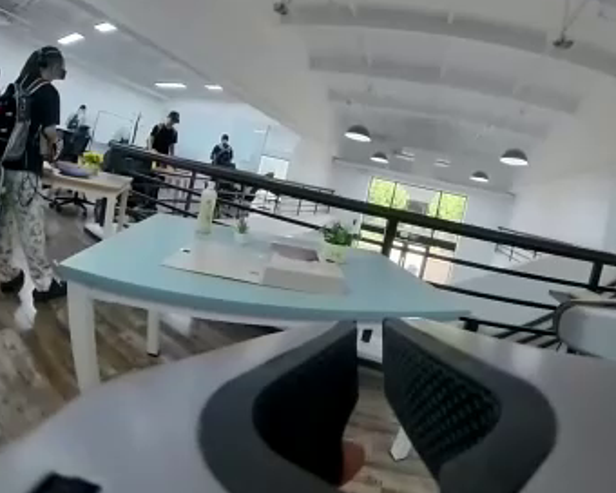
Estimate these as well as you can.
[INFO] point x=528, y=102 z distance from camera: 3580 millimeters
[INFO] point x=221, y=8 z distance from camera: 2847 millimeters
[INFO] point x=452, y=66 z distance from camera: 3751 millimeters
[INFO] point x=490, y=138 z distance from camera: 5063 millimeters
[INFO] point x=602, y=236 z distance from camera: 2862 millimeters
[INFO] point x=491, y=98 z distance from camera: 4221 millimeters
